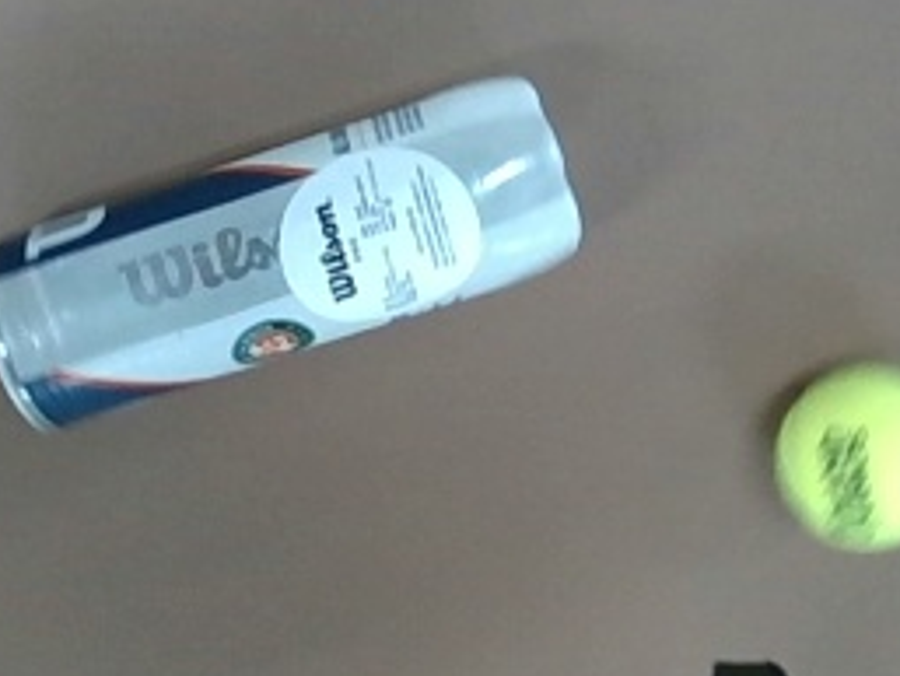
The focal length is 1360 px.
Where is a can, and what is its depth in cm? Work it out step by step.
Pixel: (390, 215)
Edge pixels: (245, 159), (306, 349)
Span in pixels = √((306 - 245)² + (349 - 159)²) = 200 px
Physical span ≈ 7.1 cm
Distance from the camera = focal length · physical span / span in pixels = 1360 · 7.1 / 200 = 48.3 cm
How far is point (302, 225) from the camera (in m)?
0.470
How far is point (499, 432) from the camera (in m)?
0.572
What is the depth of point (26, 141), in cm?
52.8
